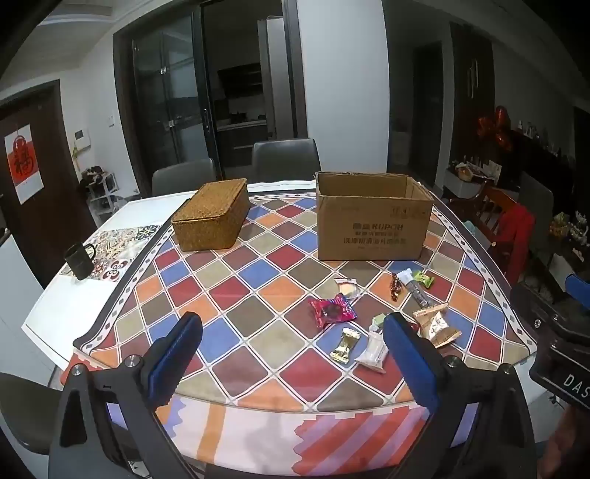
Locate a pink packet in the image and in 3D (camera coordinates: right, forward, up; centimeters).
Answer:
[332,311], at (6.5, 35.5, -10.0)

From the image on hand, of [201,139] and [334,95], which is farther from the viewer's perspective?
[201,139]

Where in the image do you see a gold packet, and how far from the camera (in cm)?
(346, 345), 31.7 cm

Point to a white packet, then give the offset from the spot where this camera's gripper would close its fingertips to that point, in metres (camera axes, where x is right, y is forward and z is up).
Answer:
(372, 354), offset (0.114, 0.152, -0.112)

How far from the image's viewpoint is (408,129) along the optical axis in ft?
9.877

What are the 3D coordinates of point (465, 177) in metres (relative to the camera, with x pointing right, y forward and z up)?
(1.835, 1.789, 0.775)

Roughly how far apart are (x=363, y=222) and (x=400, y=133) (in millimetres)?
3589

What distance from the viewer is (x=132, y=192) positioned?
1.707m

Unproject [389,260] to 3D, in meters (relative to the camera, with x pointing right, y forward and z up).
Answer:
(0.214, 0.470, -0.022)

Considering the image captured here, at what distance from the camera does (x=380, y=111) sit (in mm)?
1288

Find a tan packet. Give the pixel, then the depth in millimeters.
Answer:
(439,326), 290 millimeters

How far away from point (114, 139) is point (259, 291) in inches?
84.43

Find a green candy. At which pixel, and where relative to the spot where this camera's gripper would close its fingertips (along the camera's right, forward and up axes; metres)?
[423,279], offset (0.264, 0.269, -0.023)

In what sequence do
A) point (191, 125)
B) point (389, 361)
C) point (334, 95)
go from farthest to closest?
1. point (191, 125)
2. point (334, 95)
3. point (389, 361)

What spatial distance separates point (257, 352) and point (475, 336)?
384mm

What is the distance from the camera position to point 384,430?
0.679ft

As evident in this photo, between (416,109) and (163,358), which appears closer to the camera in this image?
(163,358)

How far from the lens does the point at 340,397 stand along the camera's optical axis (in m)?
0.255

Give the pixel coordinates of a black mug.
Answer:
[79,260]

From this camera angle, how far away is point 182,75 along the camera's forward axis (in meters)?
1.232

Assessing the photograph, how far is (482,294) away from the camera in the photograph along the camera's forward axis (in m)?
0.353

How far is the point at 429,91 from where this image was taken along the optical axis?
2162 millimetres

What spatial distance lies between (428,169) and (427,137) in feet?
1.593
